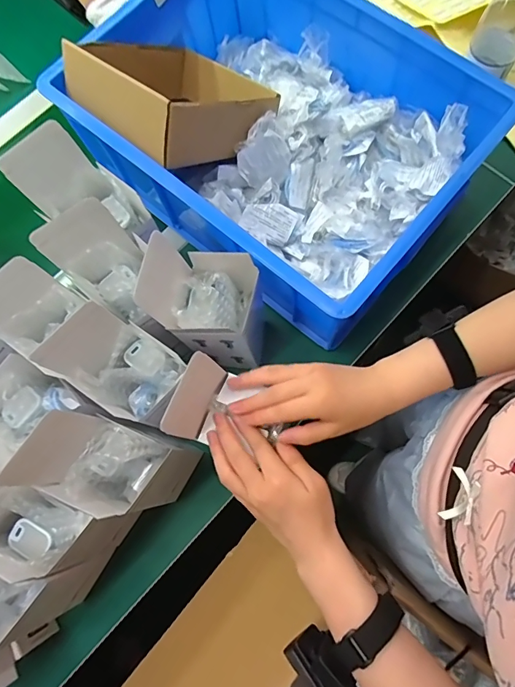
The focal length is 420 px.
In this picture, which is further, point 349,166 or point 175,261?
point 349,166

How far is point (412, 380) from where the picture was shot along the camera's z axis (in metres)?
0.368

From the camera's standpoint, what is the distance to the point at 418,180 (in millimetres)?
518

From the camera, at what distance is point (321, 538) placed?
1.162 feet

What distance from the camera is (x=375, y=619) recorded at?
33.2 centimetres

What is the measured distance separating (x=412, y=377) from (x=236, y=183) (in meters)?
0.364

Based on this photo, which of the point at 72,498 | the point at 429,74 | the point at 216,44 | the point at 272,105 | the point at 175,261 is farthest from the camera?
the point at 216,44

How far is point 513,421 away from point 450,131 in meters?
0.327

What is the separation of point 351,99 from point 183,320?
0.440m

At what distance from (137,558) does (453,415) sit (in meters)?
0.433

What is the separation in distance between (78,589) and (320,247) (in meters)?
0.514

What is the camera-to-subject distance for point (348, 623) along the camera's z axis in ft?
1.089

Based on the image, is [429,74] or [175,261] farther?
[429,74]

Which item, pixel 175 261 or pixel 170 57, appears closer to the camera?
pixel 175 261

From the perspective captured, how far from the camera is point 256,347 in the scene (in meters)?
0.605

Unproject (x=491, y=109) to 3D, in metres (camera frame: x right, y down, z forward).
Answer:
(0.276, -0.274, 0.484)

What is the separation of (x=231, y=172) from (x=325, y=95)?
17.7 cm

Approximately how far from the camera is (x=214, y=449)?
15.27 inches

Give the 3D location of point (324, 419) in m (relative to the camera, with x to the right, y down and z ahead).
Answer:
(0.059, 0.066, 0.363)

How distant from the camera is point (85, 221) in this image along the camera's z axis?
0.397 meters

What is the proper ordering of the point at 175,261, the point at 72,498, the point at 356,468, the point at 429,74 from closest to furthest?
the point at 72,498 < the point at 175,261 < the point at 429,74 < the point at 356,468

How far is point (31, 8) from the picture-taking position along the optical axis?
2.425 ft

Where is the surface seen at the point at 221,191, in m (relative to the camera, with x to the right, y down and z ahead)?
(-0.044, -0.198, 0.561)
